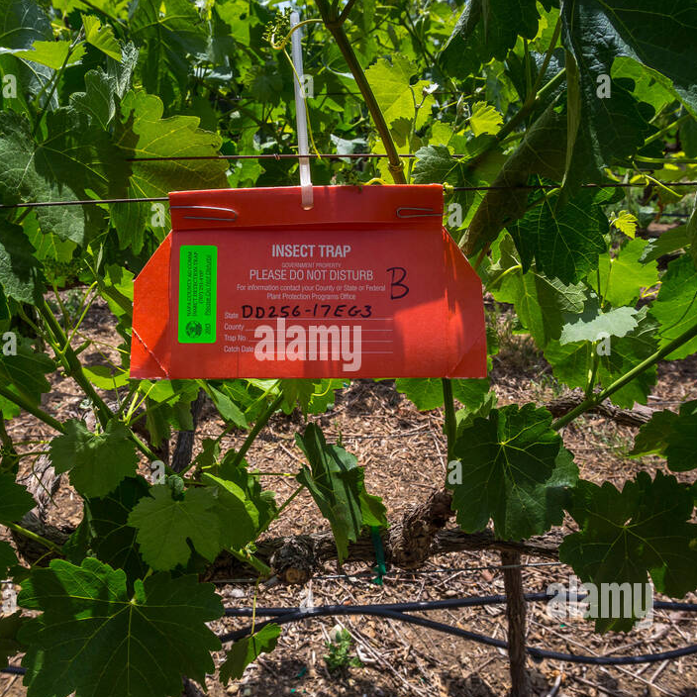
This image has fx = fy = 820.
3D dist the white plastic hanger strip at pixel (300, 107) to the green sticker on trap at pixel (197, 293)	5 inches
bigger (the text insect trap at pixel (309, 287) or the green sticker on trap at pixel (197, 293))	the text insect trap
